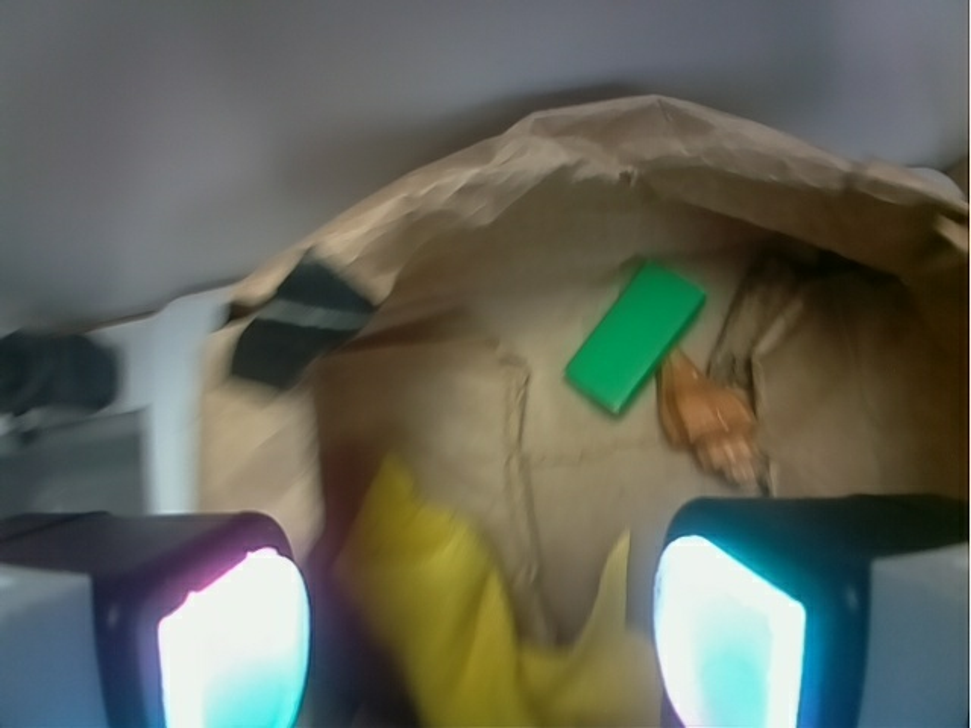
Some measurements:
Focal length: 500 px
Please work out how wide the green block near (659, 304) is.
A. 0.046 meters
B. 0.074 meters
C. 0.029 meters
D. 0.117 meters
C
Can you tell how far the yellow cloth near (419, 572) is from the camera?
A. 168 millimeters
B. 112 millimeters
A
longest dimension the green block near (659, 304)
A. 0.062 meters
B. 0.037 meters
A
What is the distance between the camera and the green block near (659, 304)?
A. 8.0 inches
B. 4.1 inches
A
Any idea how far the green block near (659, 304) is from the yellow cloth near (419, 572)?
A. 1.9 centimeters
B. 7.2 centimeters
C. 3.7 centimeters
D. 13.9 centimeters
D
